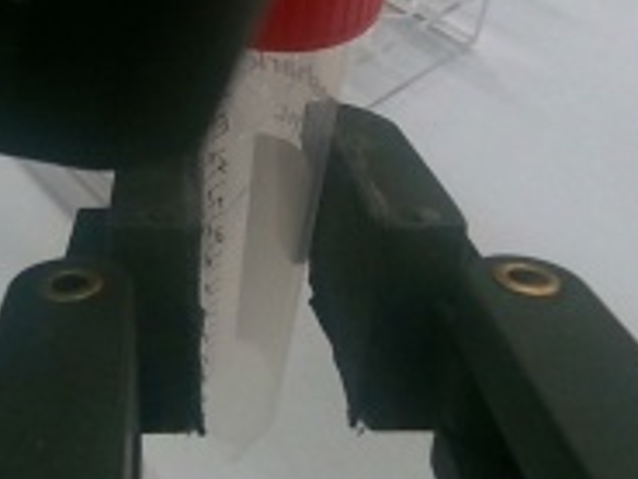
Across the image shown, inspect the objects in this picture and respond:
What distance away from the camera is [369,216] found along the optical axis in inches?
3.15

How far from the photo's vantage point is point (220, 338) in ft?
0.34

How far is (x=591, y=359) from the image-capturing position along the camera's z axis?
0.221 ft

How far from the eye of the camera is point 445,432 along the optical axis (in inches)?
3.38

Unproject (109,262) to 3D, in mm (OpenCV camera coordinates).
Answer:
(-21, 2, 74)

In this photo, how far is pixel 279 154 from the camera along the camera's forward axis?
80mm

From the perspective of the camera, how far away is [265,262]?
0.305ft

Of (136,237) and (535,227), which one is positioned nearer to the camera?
(136,237)

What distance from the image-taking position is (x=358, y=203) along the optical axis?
0.08 m

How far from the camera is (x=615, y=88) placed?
30.3 cm

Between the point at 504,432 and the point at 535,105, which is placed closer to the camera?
the point at 504,432

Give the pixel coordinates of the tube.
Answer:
[261, 265]

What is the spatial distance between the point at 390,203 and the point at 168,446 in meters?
0.13

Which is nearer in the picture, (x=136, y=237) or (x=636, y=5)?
(x=136, y=237)

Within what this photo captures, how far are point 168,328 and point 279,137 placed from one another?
23 millimetres

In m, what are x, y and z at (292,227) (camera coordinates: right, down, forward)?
(-0.003, -0.002, 0.090)

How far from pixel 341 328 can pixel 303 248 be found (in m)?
0.01
